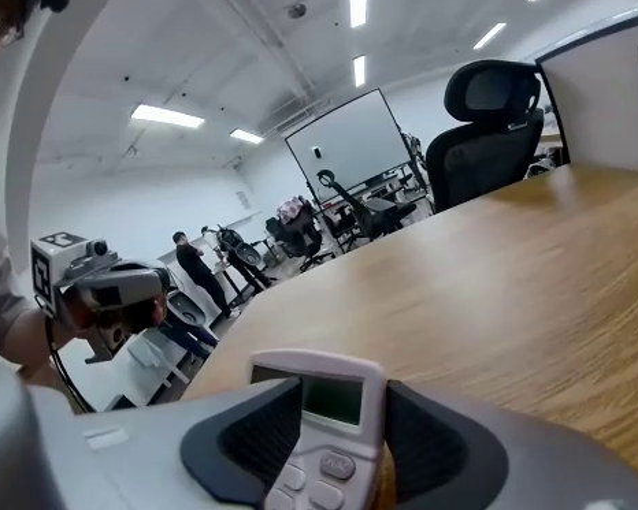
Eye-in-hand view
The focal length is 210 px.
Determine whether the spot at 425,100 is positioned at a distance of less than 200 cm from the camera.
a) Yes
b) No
b)

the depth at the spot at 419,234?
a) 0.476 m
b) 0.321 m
b)

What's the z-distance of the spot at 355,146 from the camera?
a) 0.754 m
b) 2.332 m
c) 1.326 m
b)

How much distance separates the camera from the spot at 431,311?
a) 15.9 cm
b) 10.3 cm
a)

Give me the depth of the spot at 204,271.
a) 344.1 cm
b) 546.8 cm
a)

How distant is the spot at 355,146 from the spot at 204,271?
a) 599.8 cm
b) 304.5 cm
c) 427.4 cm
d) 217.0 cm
b)

